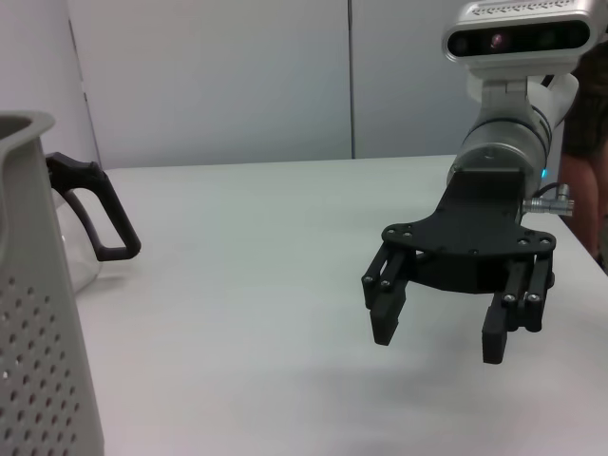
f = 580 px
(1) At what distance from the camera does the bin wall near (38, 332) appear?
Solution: Close to 25.3 centimeters.
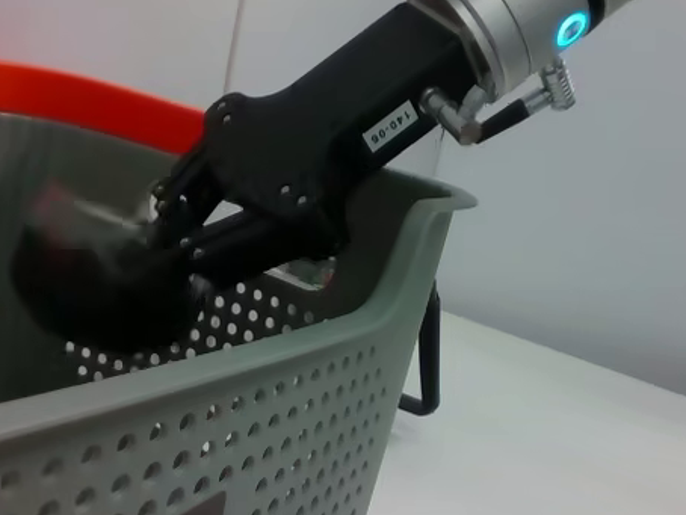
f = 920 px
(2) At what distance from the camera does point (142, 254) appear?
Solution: Close to 36.2 centimeters.
